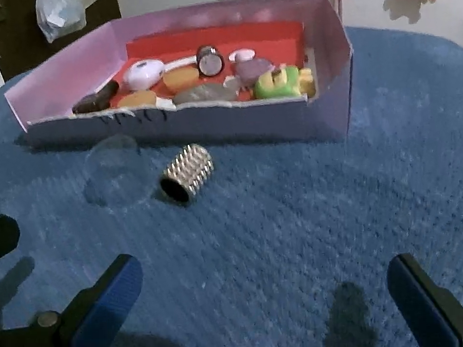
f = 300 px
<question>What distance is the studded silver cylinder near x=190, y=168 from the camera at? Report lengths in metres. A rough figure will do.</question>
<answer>Around 0.17 m</answer>
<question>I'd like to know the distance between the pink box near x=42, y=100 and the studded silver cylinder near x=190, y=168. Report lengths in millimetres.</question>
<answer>Around 234 mm</answer>
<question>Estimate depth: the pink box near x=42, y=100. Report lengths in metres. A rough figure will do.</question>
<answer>Around 0.26 m</answer>
